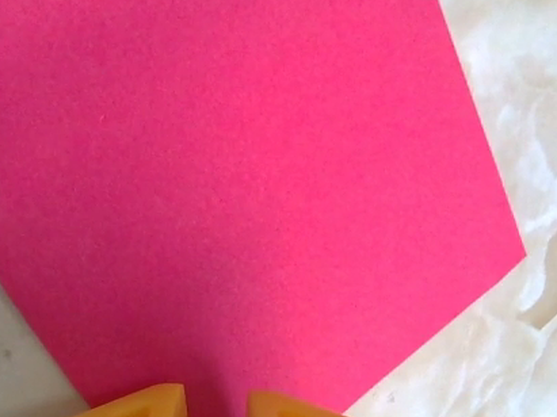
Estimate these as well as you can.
In this image, the depth of the spot at (x=527, y=387) is roughly 0.153 m.
Relative to the camera, the spot at (x=518, y=206) sits at a depth of 0.139 m.
From the spot at (x=18, y=144) to the spot at (x=527, y=387) it is 0.145 m.
The spot at (x=18, y=144) appears at a camera distance of 0.072 m.
